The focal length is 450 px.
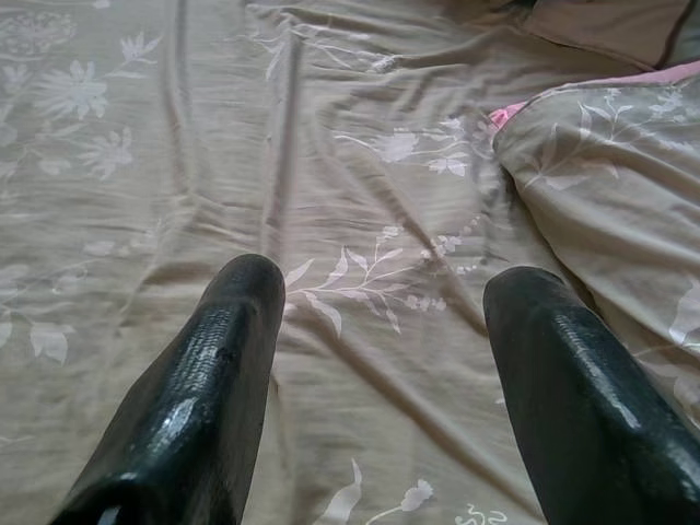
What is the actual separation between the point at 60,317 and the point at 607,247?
507 mm

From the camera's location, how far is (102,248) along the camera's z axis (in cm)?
41.6

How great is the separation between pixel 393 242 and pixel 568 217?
0.593 ft

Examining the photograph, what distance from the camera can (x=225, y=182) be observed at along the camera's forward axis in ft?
1.544

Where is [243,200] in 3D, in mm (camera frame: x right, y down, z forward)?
(-115, -65, 461)

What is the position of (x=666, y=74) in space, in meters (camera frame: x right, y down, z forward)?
(0.363, -0.217, 0.502)

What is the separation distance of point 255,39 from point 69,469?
0.532 metres

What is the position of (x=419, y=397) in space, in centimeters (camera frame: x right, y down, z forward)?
(5.9, 11.9, 38.7)

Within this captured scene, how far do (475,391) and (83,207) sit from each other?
41.8cm

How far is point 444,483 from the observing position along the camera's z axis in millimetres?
357

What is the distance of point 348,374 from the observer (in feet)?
1.267

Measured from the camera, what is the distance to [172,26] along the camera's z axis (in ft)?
1.896

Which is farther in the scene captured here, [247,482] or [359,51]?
[359,51]

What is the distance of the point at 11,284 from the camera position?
388 mm

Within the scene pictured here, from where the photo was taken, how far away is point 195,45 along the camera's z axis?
0.569 meters

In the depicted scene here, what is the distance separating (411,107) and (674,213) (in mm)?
324

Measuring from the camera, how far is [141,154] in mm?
475

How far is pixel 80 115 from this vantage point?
19.29 inches

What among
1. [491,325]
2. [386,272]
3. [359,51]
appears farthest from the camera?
[359,51]

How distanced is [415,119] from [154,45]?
347 millimetres

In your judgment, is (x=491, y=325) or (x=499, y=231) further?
(x=499, y=231)

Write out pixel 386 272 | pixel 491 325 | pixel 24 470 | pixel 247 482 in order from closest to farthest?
pixel 247 482 → pixel 491 325 → pixel 24 470 → pixel 386 272

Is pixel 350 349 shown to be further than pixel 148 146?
No
